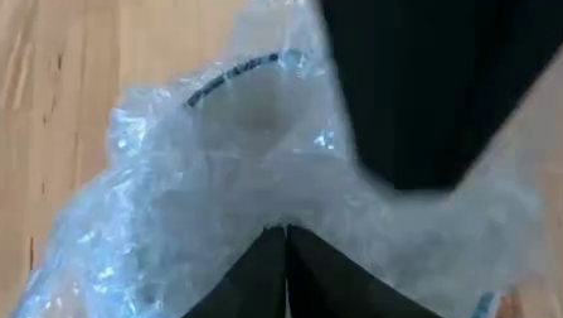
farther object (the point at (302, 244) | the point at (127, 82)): The point at (127, 82)
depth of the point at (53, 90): 20.3 cm
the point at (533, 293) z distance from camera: 18.4 cm
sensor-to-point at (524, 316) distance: 18.0 cm
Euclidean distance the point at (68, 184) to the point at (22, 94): 5.6 cm
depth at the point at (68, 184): 18.7 cm
